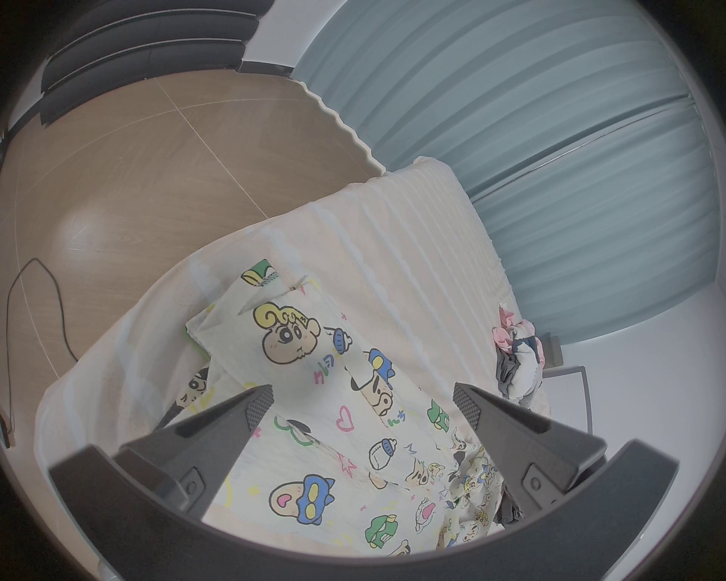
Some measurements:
(1) Between point (373, 377) and point (419, 151), what's closest to the camera?
Solution: Point (373, 377) is closer.
(2) Is point (519, 246) less than 60 cm from the camera? Answer yes or no.
Solution: No.
(3) How far are point (443, 281) and point (373, 377) from each other?
Solution: Estimated: 27.5 cm.
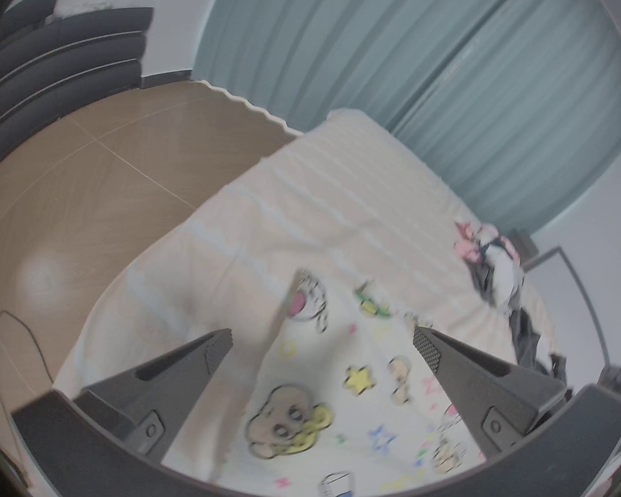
(4) Between point (265, 231) and point (449, 154), what's closest to the camera?
Solution: Point (265, 231) is closer.
(5) Is point (208, 301) less than 7 cm from the camera? Answer yes or no.
Solution: No.
(6) How far are point (316, 171) and point (245, 116) from each other?
Solution: Estimated: 123.9 cm.
